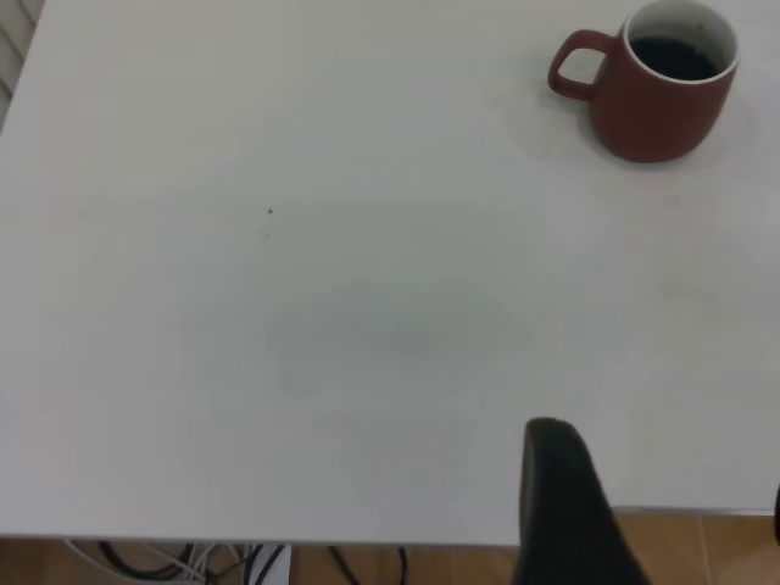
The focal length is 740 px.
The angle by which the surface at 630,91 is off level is 87°.
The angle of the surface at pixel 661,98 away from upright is 2°.
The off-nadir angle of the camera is 25°.
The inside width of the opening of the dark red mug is 7 centimetres.
